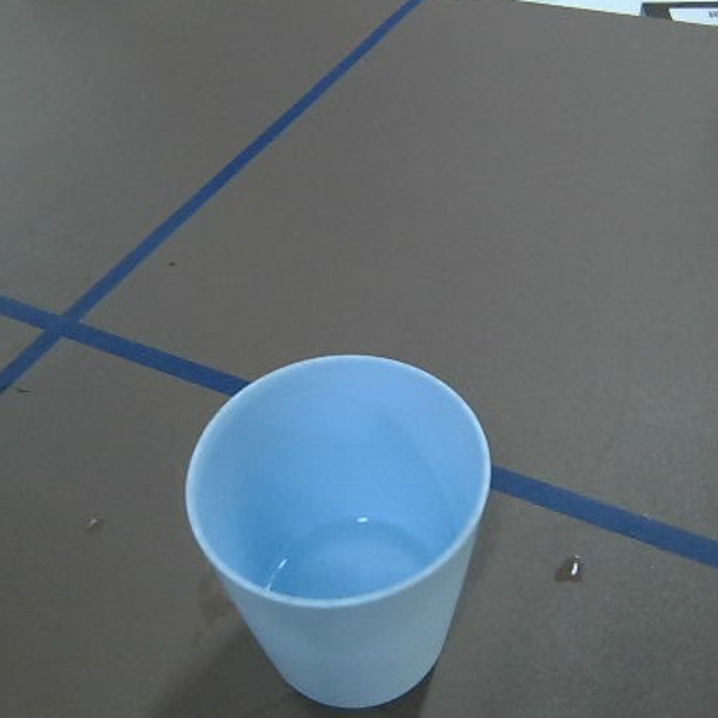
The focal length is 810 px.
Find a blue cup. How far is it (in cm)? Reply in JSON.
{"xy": [338, 481], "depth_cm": 26.0}
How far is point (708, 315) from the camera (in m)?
0.345
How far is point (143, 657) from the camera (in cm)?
25.5
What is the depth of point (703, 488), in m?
0.285
